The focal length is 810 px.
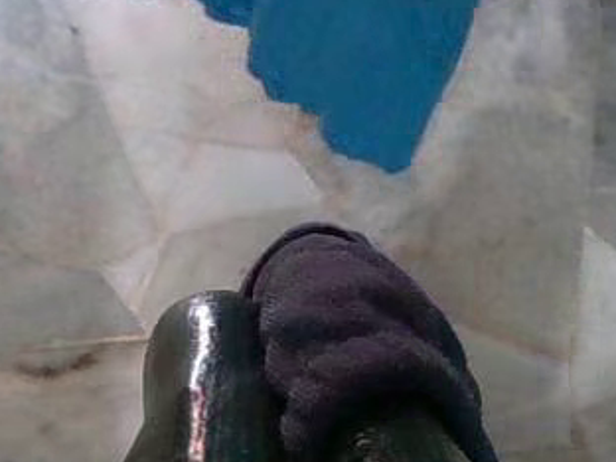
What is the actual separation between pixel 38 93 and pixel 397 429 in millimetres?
925

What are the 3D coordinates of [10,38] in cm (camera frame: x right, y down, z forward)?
(-36.1, -23.4, 95.9)

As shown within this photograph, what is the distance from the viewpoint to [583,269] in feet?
2.598

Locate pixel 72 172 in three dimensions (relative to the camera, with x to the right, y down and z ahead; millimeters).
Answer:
(-257, -63, 858)

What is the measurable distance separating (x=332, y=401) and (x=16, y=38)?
0.993m

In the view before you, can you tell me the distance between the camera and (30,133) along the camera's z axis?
0.886 metres

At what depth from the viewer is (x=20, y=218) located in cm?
83.3

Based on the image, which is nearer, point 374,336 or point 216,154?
point 374,336

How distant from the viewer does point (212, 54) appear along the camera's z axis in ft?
3.060

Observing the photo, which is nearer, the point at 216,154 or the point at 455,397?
the point at 455,397

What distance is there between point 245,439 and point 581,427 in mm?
721

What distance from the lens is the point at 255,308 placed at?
0.277 ft

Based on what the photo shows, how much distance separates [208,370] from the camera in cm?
7.1

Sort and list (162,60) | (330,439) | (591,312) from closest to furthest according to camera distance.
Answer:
(330,439) < (591,312) < (162,60)

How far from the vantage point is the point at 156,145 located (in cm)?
87.1

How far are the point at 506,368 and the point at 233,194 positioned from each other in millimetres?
319

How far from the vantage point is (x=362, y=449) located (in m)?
0.063

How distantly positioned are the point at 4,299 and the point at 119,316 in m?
0.124

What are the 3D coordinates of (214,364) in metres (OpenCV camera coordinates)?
(-0.009, 0.012, 0.072)

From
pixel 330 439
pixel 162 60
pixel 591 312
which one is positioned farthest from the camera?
pixel 162 60

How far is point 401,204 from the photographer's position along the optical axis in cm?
82.7

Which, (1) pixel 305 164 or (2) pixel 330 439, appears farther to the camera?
(1) pixel 305 164
